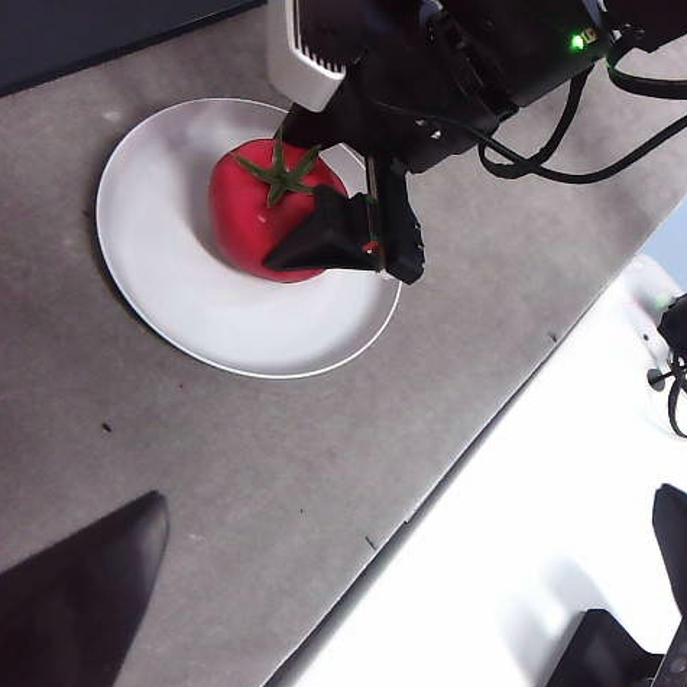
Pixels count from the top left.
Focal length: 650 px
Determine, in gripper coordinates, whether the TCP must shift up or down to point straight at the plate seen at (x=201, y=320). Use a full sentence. In the gripper's frame, pointing straight at the plate seen at (x=201, y=320) requires the gripper to move down.
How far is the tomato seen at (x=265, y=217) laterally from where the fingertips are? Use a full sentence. Seen from the wrist camera, the tomato seen at (x=265, y=217) is offset from the fingertips by 83 mm left.
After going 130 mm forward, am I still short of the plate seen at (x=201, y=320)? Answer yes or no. Yes
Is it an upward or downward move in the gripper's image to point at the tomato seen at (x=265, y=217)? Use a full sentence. In the camera picture, the vertical way to aim at the tomato seen at (x=265, y=217) is up.
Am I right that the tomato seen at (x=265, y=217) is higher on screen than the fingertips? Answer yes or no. Yes.
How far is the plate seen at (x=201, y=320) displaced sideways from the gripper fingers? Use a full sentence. Centering the tool tip on the plate seen at (x=201, y=320) calls for a sideways translation of 123 mm left.
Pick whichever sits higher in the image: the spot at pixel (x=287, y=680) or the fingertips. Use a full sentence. In the image, the fingertips appear higher than the spot at pixel (x=287, y=680).
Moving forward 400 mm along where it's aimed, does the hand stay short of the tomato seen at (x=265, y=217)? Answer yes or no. No
